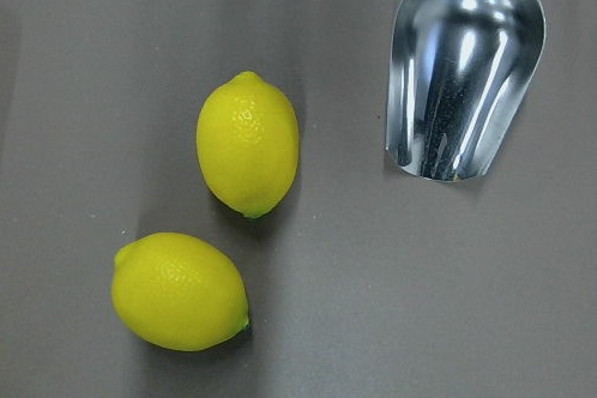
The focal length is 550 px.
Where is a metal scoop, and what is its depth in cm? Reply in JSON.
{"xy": [469, 26], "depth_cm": 36.1}
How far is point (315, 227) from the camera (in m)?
0.390
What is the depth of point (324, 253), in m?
0.390
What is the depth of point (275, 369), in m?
0.386
